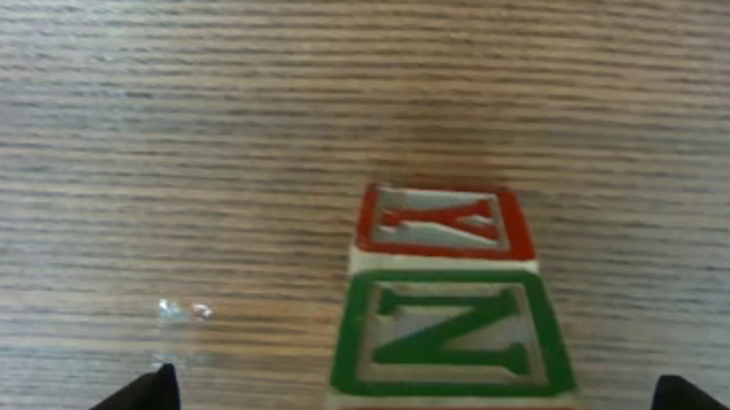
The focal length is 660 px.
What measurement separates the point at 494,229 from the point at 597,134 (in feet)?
0.103

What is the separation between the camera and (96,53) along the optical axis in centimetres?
12.5

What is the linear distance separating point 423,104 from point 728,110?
2.31 inches

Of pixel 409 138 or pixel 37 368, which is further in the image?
pixel 37 368

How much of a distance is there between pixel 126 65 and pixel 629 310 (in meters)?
0.114

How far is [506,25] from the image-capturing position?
0.117 meters

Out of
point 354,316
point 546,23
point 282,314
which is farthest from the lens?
point 282,314

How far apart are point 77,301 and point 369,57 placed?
0.276 ft

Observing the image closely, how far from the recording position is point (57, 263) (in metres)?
0.145

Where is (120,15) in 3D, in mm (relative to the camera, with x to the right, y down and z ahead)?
(-45, -35, 122)

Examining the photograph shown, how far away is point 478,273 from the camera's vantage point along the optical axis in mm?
99

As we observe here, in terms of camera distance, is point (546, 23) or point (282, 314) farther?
point (282, 314)

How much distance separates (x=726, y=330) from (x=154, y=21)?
134 millimetres

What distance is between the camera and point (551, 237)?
13.4 cm

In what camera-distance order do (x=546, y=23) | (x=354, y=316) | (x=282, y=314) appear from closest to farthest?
1. (x=354, y=316)
2. (x=546, y=23)
3. (x=282, y=314)

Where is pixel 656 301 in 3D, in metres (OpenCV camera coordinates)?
(0.063, 0.021, 0.138)

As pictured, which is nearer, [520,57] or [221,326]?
[520,57]

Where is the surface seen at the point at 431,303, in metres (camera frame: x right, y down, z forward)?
(0.010, 0.014, 0.092)

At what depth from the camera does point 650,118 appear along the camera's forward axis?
4.79 inches

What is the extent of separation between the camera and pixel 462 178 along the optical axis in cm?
13.0

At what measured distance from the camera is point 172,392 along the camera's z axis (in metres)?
0.099

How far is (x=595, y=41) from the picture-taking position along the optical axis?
117 millimetres
